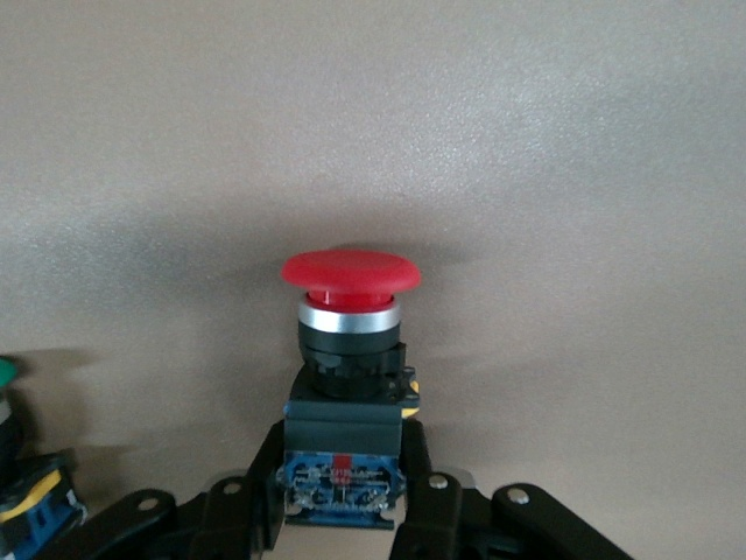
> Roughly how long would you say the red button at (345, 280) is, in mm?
38 mm
